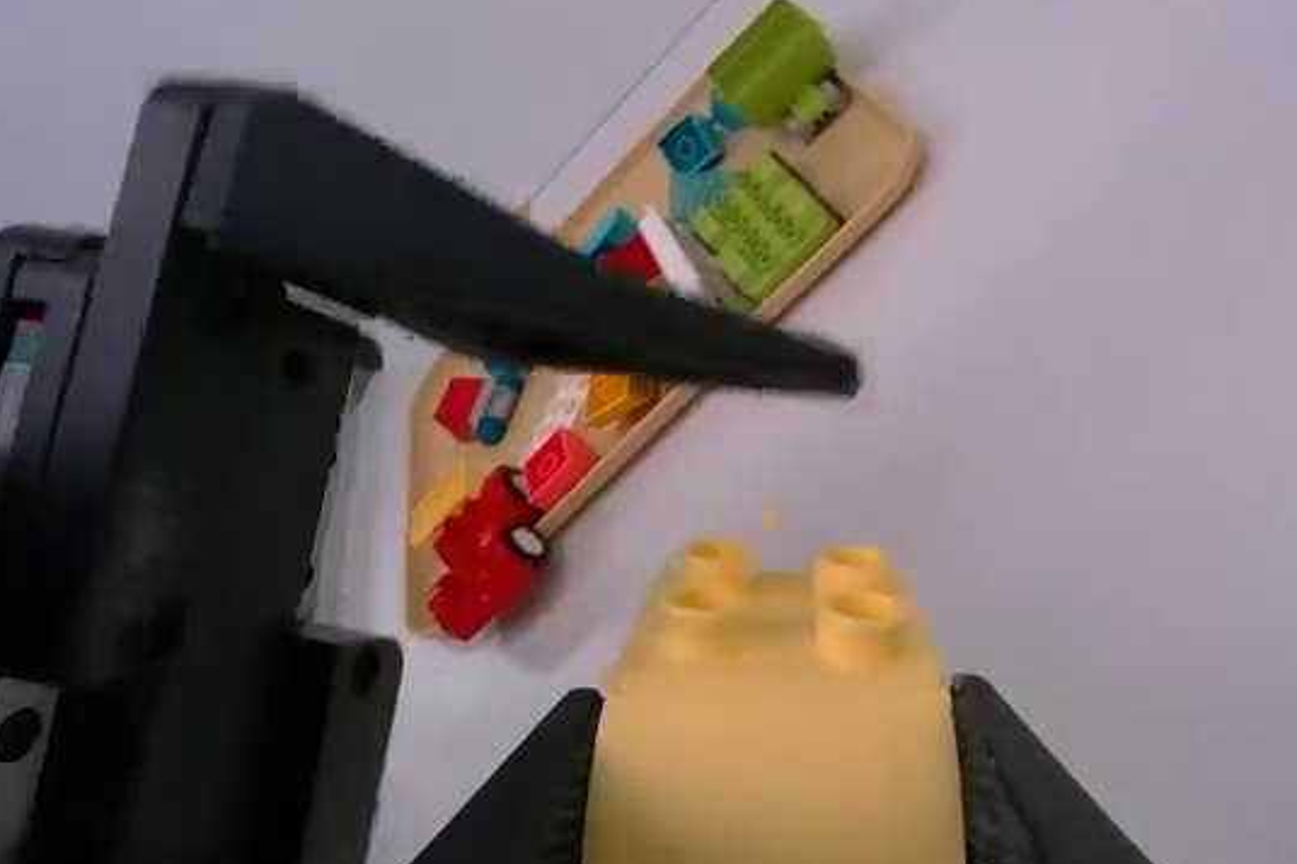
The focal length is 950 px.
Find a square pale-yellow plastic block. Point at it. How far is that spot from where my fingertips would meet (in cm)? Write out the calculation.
Where the fingertips would meet: pixel (772, 734), depth ≈ 9.5 cm
Square pale-yellow plastic block: pixel (775, 809), depth ≈ 7.9 cm
Ahead = object depth - fingertip depth = 7.9 - 9.5 = -1.6 cm
Right of the fingertips ≈ 0.0 cm
Down from the fingertips ≈ 0.1 cm
Distance = sqrt(ahead^2 + right^2 + down^2) = sqrt((-1.6)^2 + 0.0^2 + 0.1^2) = 1.6 cm
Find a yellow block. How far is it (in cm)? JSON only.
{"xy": [463, 477], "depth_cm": 55.0}
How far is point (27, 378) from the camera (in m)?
0.105
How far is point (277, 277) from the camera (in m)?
0.120
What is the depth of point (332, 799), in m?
0.143
